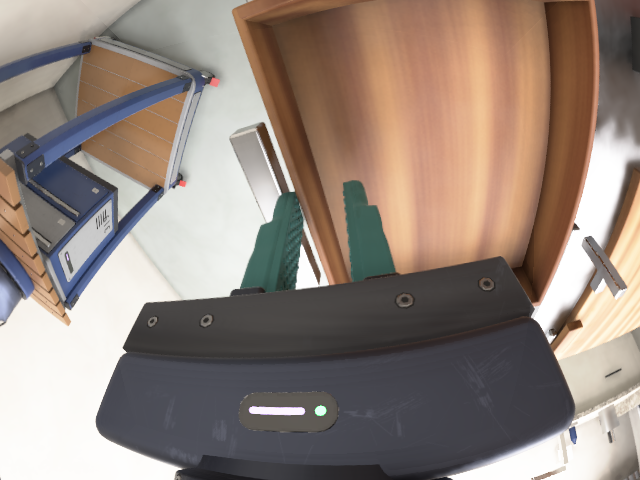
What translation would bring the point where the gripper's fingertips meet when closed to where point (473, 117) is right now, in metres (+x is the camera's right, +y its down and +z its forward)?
(0.095, -0.055, -0.011)

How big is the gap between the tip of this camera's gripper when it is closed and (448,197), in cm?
9.5

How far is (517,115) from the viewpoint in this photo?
0.432 ft

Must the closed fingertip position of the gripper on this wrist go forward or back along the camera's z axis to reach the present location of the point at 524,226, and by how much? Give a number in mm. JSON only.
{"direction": "forward", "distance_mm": 33}

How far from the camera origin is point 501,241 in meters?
0.197

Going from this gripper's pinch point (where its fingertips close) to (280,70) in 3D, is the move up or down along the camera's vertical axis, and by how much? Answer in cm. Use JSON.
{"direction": "up", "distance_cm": 7.0}

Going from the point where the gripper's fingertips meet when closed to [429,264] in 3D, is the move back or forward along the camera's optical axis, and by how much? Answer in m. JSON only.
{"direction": "forward", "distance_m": 0.071}

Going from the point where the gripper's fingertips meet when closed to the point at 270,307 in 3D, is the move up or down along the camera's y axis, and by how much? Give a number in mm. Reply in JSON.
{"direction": "down", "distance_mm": 38}

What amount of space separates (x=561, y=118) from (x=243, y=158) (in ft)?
0.654

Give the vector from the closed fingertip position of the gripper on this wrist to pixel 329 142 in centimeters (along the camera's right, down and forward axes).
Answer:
(0.5, -4.0, 1.4)

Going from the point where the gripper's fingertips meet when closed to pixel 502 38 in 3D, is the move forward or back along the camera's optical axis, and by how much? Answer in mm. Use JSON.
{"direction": "back", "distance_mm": 48}

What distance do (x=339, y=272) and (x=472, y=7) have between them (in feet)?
0.661

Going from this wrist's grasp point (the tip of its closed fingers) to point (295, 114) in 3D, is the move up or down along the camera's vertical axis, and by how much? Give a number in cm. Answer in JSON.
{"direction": "up", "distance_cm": 5.0}

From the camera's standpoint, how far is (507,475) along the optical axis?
1.504m

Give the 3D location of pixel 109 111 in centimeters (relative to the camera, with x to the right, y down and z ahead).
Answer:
(-46.4, -28.3, 42.7)

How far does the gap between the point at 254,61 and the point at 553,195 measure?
0.207 metres

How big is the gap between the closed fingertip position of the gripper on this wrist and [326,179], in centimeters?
3.7

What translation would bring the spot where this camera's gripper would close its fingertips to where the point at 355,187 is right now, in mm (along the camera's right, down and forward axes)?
(16, -5, -17)

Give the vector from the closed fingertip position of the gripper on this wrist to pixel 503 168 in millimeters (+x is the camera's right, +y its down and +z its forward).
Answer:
(128, -29, 6)

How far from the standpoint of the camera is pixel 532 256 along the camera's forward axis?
188mm
